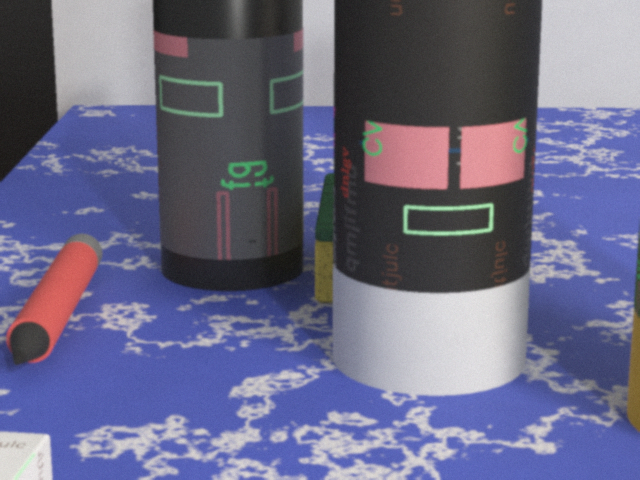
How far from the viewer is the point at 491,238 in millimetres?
516

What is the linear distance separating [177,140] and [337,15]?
13.7cm

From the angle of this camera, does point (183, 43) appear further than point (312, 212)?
No

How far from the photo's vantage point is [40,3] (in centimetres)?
351.7

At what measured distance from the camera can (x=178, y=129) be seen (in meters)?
0.627

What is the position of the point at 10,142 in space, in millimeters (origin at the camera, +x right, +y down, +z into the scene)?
(-780, -246, 3593)

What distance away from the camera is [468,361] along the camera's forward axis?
527 mm

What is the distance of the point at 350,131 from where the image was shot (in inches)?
20.37

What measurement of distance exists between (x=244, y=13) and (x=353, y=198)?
4.91 inches

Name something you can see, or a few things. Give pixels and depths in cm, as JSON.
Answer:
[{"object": "marker", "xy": [53, 300], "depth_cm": 57.8}]

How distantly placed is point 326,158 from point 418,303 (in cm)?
37.4

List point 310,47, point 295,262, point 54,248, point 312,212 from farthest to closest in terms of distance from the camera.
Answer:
point 310,47 → point 312,212 → point 54,248 → point 295,262

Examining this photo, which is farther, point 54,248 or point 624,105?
point 624,105

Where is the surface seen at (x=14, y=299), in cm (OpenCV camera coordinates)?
(-13.5, 2.6, 63.1)

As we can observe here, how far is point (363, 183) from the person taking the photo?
1.696 feet

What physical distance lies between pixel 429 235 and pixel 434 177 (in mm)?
21

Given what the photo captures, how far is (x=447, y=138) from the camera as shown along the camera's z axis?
0.500 metres

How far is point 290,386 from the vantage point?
53.7 centimetres
